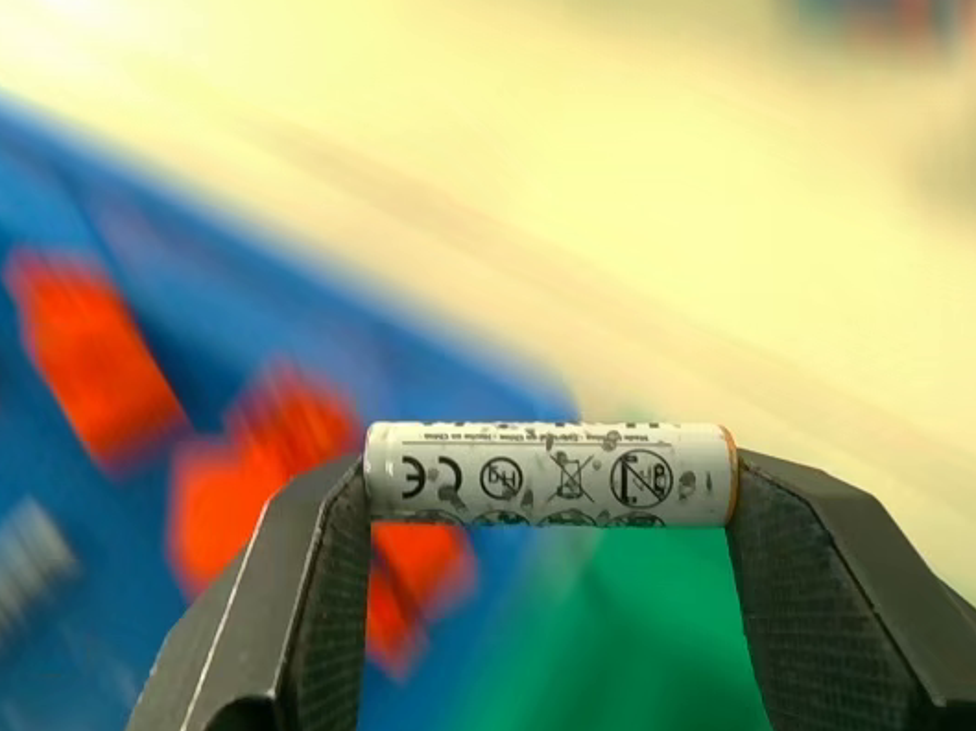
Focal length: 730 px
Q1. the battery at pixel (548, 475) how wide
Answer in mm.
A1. 13 mm.

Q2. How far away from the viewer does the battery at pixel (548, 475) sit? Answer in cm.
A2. 9.2 cm.

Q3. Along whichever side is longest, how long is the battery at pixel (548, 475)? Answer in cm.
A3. 4.7 cm.

